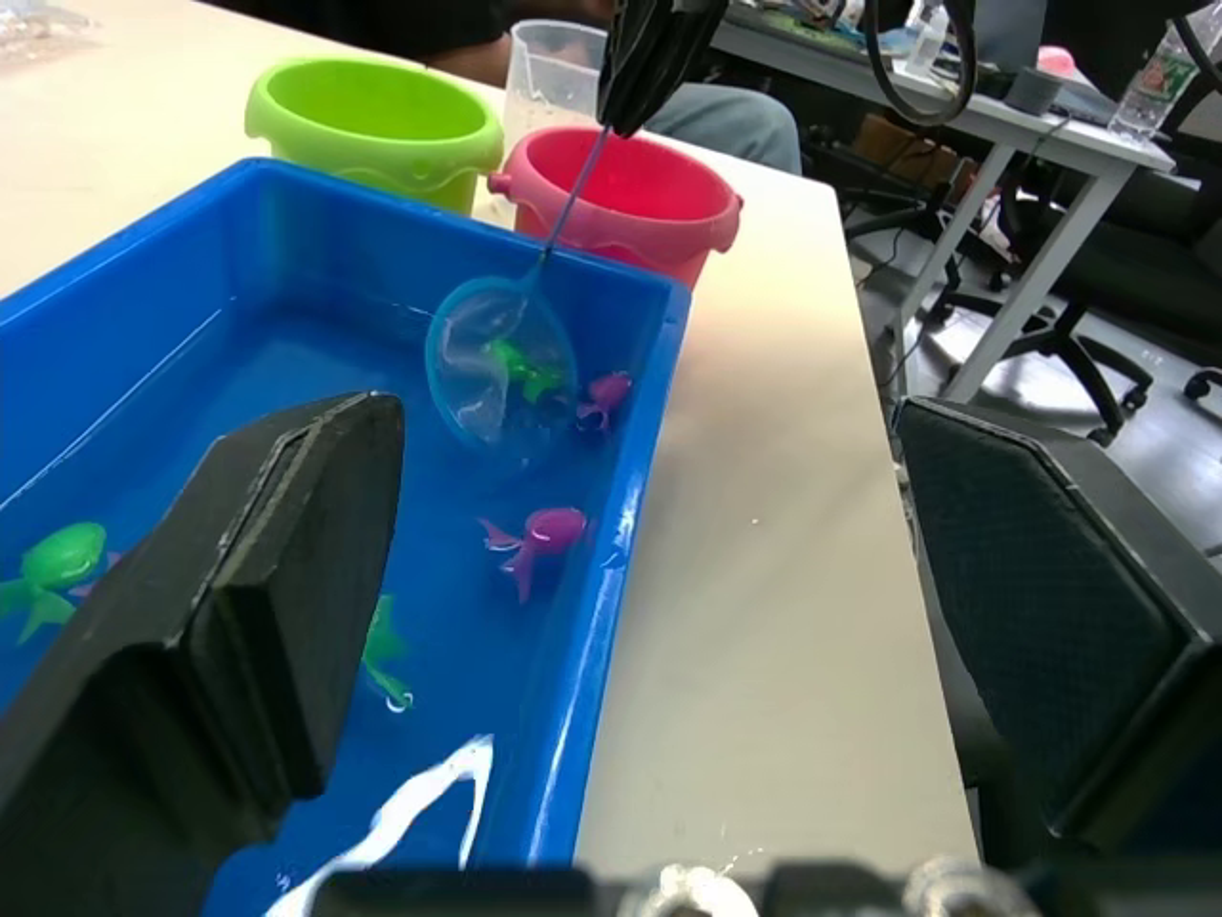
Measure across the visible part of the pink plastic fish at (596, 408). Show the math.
Physical size ≈ 2.8 cm
Edge pixels: (584, 429), (619, 372)
Size in the image = sqrt((619 - 584)^2 + (429 - 372)^2) = 67 px
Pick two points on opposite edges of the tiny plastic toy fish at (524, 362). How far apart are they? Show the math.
Physical size ≈ 2.6 cm
Edge pixels: (506, 340), (547, 390)
Size in the image = sqrt((547 - 506)^2 + (390 - 340)^2) = 65 px
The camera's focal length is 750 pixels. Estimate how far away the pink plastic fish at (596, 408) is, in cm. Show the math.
Distance = focal length * physical size / size in the image = 750 * 2.8 / 67 = 31.3 cm
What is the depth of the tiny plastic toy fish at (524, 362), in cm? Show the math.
Distance = focal length * physical size / size in the image = 750 * 2.6 / 65 = 30.0 cm
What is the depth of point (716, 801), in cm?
21.7
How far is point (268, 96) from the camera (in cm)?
33.1
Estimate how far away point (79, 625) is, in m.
0.055
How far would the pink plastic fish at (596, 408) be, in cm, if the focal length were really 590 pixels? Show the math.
Distance = focal length * physical size / size in the image = 590 * 2.8 / 67 = 24.7 cm
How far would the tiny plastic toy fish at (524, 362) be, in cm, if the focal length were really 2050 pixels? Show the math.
Distance = focal length * physical size / size in the image = 2050 * 2.6 / 65 = 82.0 cm
